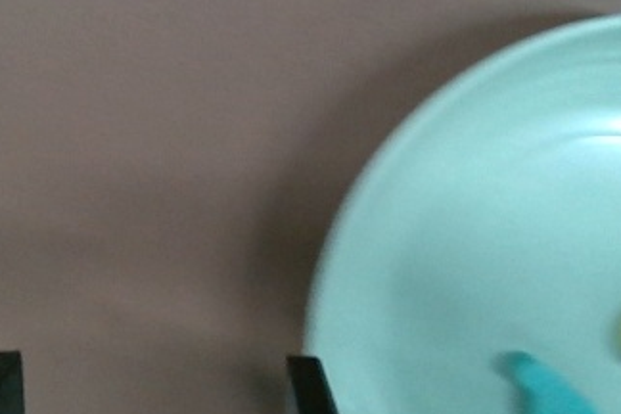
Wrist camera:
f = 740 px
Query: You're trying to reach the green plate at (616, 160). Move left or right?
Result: right
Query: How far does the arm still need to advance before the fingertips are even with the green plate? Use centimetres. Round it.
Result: 8
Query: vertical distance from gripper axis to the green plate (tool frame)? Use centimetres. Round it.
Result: up 4
